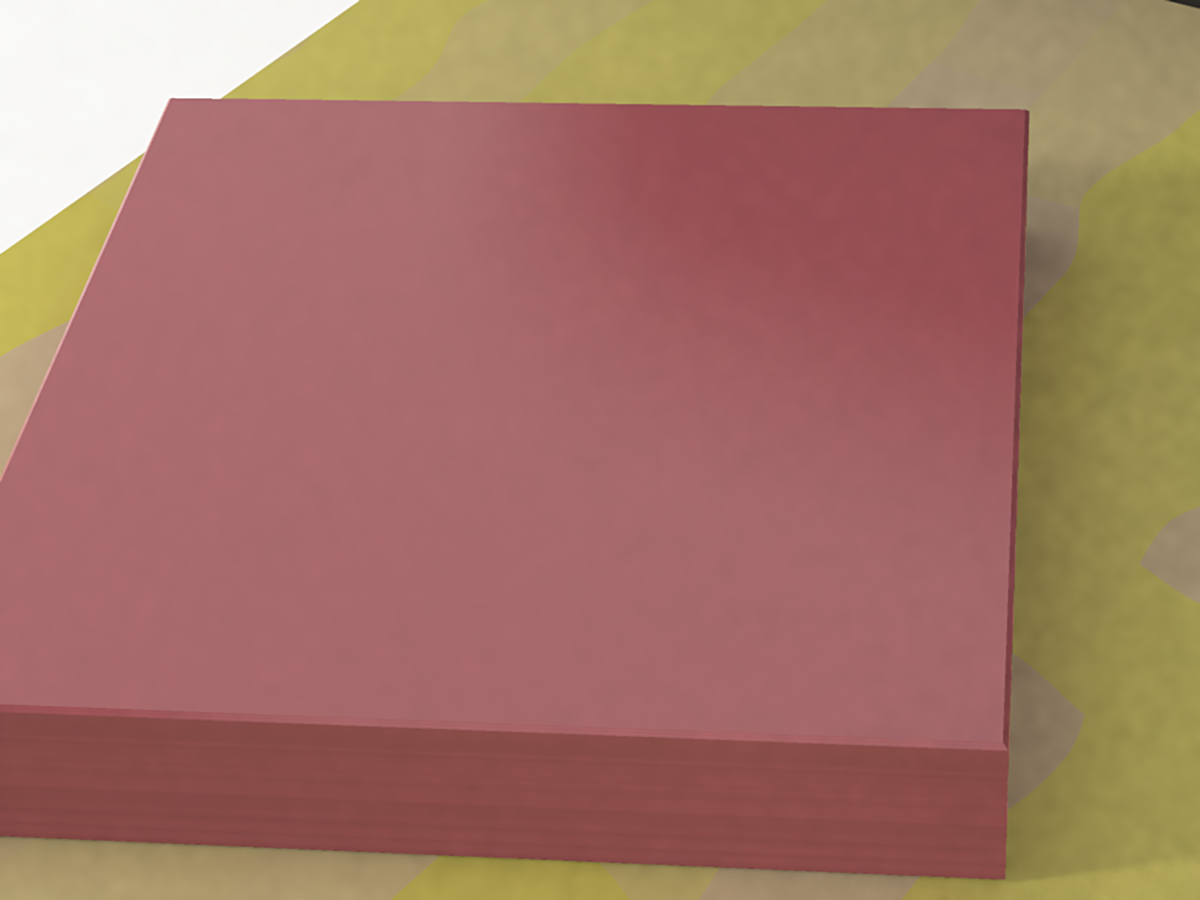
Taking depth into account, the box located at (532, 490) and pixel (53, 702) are 8 cm apart.
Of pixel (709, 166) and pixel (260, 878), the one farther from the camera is pixel (709, 166).
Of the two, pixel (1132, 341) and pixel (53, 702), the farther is pixel (1132, 341).
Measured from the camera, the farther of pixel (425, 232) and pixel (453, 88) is pixel (453, 88).
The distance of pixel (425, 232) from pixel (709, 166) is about 5 cm.
